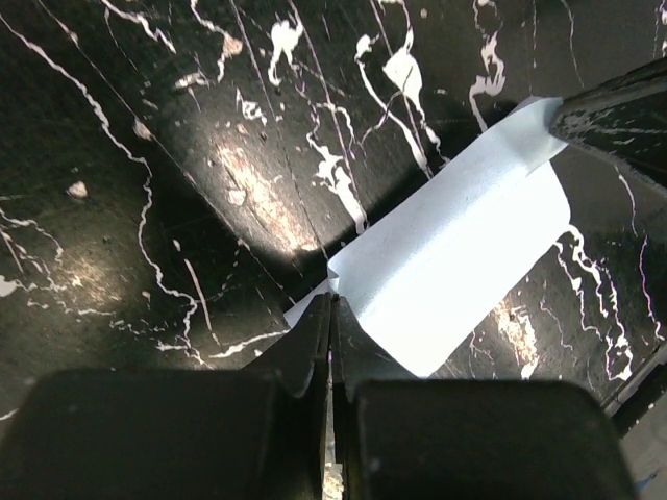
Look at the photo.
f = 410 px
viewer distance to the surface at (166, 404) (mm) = 32
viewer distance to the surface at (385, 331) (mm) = 174
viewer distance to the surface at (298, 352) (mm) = 93
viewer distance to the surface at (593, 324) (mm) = 243
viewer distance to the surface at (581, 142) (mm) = 147
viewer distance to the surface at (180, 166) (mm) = 135
